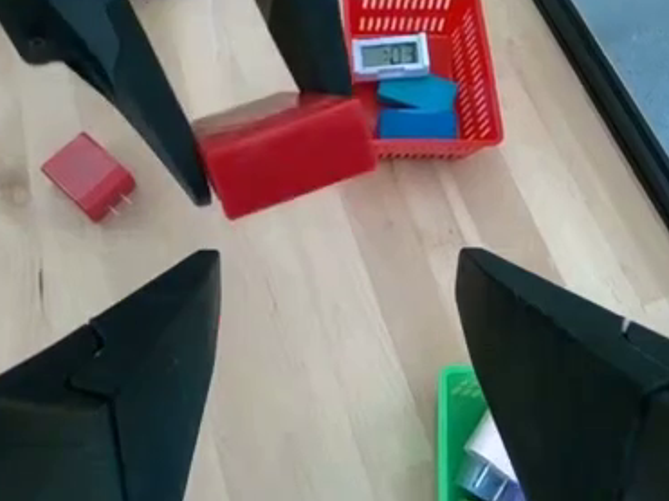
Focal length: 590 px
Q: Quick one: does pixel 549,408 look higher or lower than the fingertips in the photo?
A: Pixel 549,408 is lower in the photo.
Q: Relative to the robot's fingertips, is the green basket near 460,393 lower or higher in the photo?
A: The green basket near 460,393 is lower in the photo.
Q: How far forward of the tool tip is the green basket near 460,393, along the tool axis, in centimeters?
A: 21 cm along the approach axis.
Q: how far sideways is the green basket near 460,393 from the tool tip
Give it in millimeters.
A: Best guess: 100 mm to the right.
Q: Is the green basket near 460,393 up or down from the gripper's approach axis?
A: It's down.
